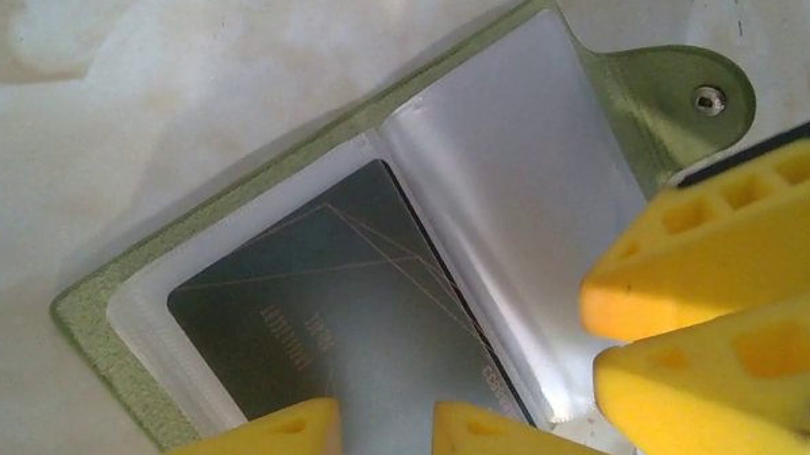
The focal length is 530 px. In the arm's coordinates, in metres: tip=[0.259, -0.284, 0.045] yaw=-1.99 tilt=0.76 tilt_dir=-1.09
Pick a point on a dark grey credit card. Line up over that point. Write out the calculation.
Dark grey credit card: pixel (339, 305)
Where the gripper would land: (328, 401)
Gap right in the image ≈ 0.001 m
Gap up in the image ≈ 0.021 m
Image right, in the arm's axes = (cos(yaw), sin(yaw)) = (cos(-1.99), sin(-1.99)) = (-0.407, -0.913)
Image up, in the arm's axes = (-sin(yaw), cos(yaw)) = (0.913, -0.407)
Move = gap right * image right + gap up * image up = 0.001 * (-0.407, -0.913) + 0.021 * (0.913, -0.407) = (0.019, -0.009) m
Goal = tip + move = (0.259, -0.284) + (0.019, -0.009) = (0.278, -0.293) m
Length of the move = sqrt(0.019^2 + (-0.009)^2) = 0.021 m
Lined up before moving (within 0.02 m)? 0.021 >= 0.02, so no
